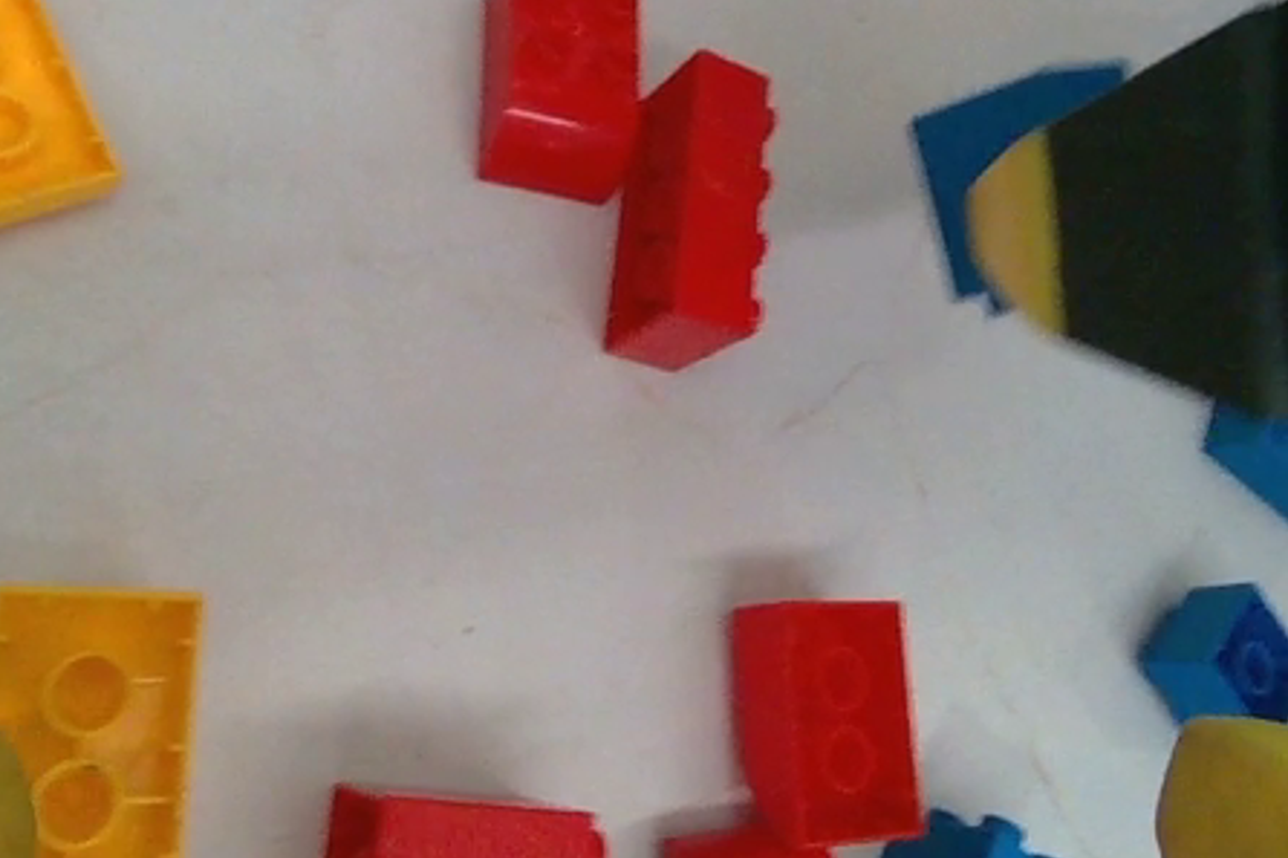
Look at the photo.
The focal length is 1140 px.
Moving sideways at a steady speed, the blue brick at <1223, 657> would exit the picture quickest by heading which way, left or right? Right.
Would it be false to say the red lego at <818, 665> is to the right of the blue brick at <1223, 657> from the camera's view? Yes.
